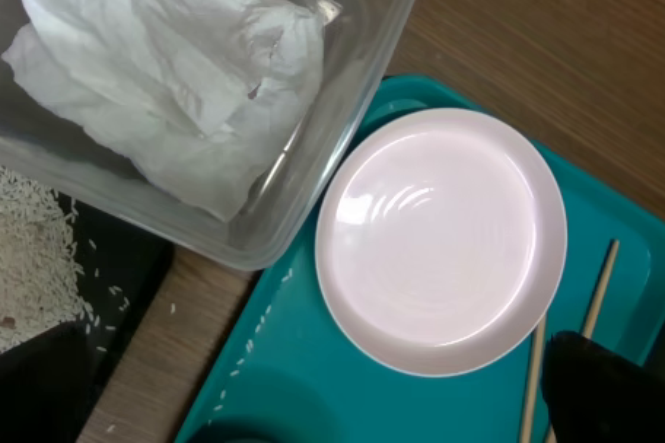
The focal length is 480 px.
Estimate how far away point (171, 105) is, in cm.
27.0
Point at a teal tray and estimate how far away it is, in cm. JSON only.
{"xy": [296, 389], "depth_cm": 33.4}
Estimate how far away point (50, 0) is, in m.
0.254
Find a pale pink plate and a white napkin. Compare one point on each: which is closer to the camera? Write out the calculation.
Pale pink plate: at (442, 239), depth ~ 34.6 cm
White napkin: at (169, 59), depth ~ 24.9 cm
Compare the depths: 24.9 < 34.6
Closer to the camera: white napkin
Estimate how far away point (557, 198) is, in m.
0.349
